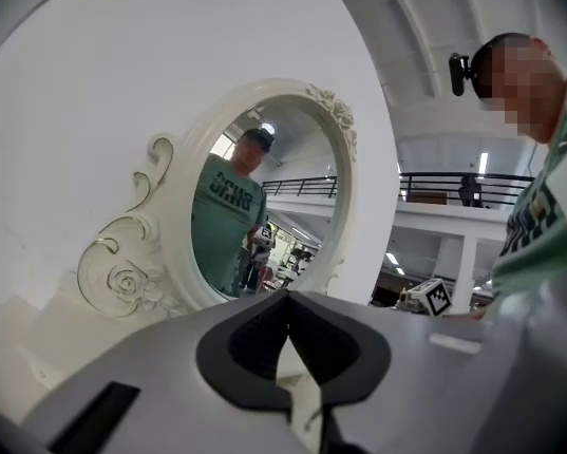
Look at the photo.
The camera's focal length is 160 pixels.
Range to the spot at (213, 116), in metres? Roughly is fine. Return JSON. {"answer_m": 0.23}
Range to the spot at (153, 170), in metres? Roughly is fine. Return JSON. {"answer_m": 0.19}
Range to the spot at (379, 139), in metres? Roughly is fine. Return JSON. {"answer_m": 0.74}
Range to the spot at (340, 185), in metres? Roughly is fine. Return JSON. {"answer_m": 0.56}
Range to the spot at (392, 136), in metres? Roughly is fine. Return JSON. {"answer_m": 0.96}
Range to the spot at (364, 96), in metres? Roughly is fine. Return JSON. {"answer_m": 0.58}
